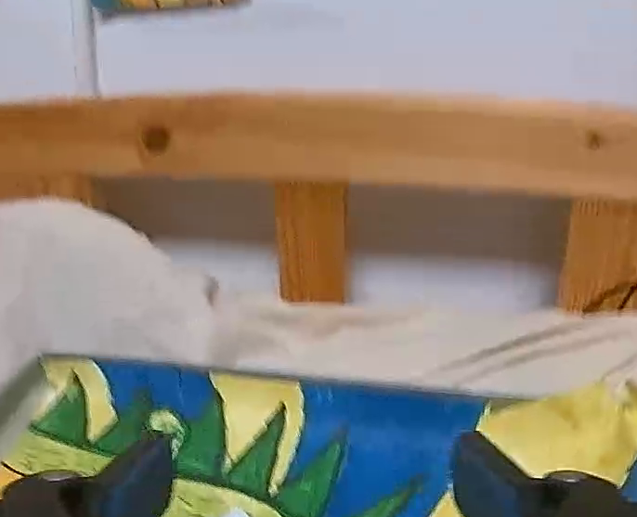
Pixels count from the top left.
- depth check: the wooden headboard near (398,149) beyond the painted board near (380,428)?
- yes
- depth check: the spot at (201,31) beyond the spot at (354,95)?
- yes
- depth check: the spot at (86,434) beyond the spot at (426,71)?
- no
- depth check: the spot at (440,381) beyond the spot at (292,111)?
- no
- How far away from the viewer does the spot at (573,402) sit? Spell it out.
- thirty-two centimetres
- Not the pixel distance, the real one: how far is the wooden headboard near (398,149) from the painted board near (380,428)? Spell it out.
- seventeen centimetres
